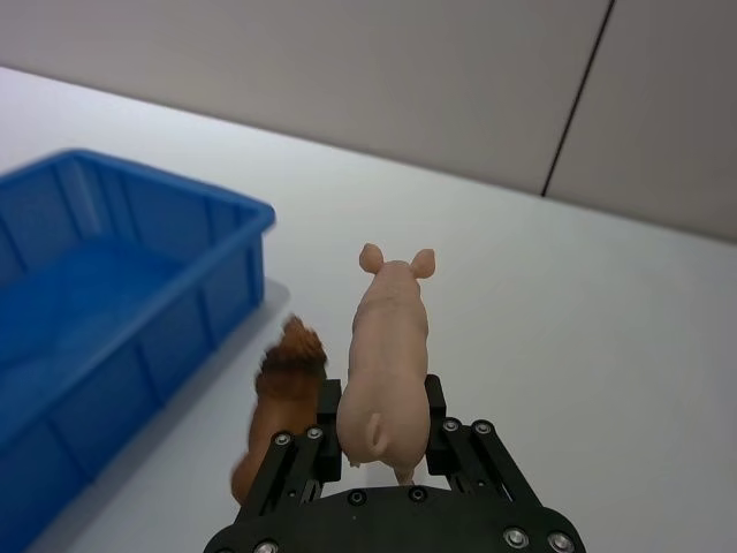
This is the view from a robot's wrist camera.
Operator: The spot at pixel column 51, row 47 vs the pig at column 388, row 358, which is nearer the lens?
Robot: pig at column 388, row 358
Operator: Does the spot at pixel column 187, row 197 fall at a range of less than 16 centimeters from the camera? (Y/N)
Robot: N
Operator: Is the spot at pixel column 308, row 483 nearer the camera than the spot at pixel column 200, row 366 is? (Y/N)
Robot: Y
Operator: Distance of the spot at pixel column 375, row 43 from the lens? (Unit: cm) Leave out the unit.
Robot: 47.0
